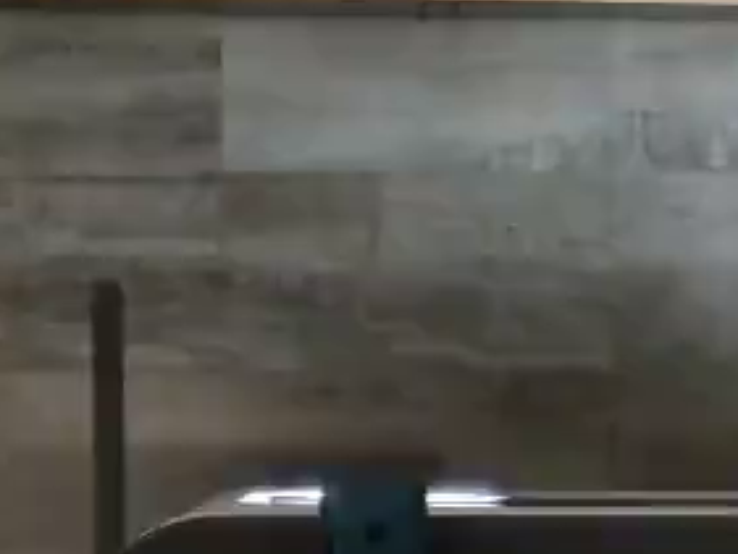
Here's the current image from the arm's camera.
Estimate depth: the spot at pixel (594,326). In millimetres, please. The depth is 976 millimetres.
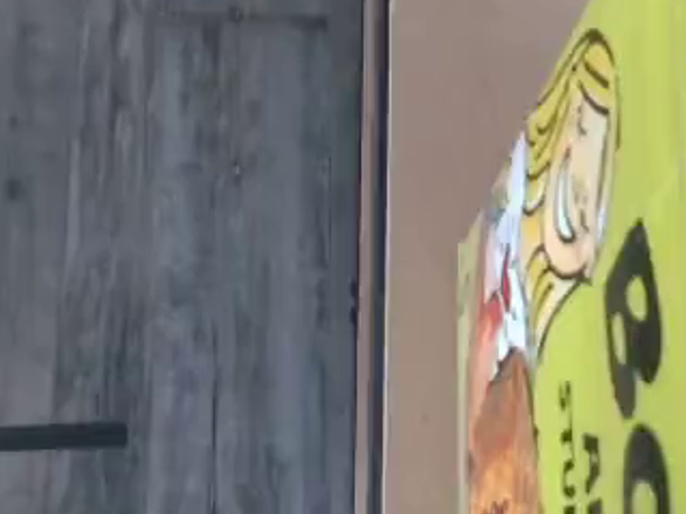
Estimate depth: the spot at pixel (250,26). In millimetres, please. The depth is 1108 millimetres.
